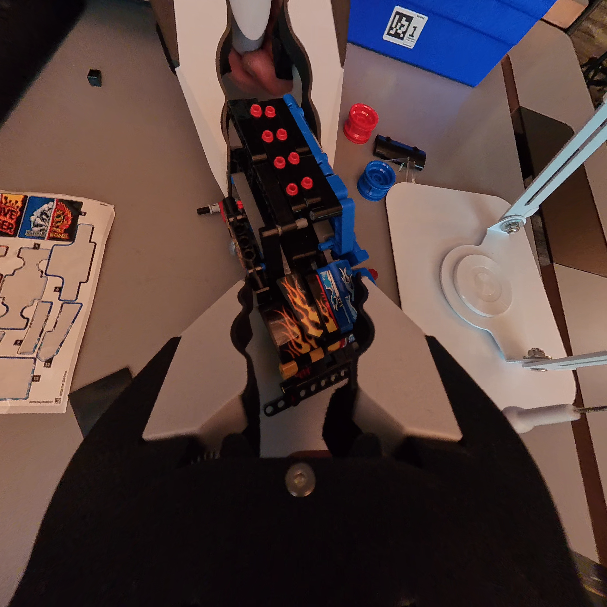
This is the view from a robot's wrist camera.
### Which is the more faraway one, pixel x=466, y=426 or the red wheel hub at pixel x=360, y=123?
The red wheel hub at pixel x=360, y=123

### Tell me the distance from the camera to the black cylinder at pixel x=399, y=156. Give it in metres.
0.266 meters

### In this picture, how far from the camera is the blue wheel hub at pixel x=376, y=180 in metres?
0.242 meters

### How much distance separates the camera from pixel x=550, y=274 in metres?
0.277 meters

